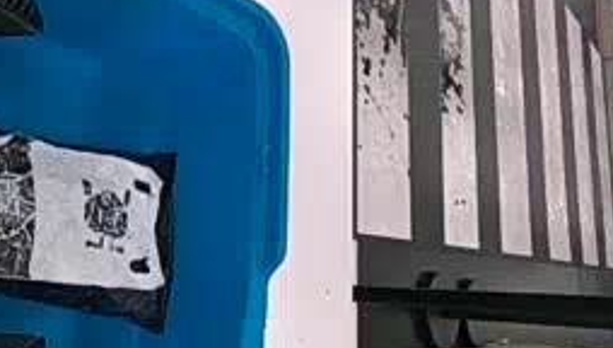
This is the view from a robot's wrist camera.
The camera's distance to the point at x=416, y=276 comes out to 220 cm.
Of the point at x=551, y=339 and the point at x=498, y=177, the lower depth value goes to the point at x=498, y=177.
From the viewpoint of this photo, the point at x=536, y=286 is 352 cm away.
